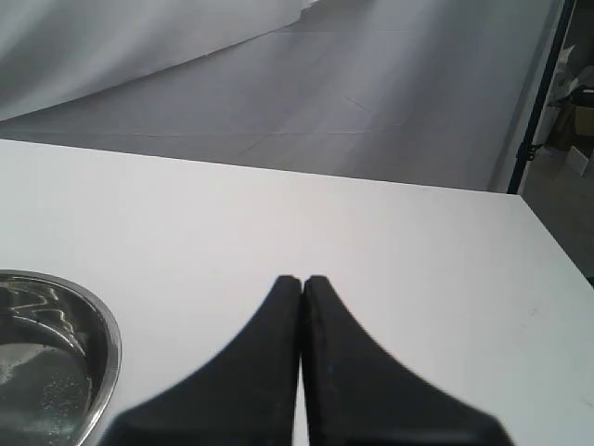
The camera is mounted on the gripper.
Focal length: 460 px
The camera depth at the thin black pole near 536,103 is 108.9cm.
Comparing point 434,98 and point 155,175, the smaller distance from the camera belongs to point 155,175.
The distance separating the thin black pole near 536,103 and point 305,15 is roughly 58.3cm.
Point 380,242 lies at roughly 54.4cm from the camera.
Point 108,115 and point 377,282 differ in depth, and the closer of them is point 377,282.
Point 305,15 sits 108.5cm from the camera.
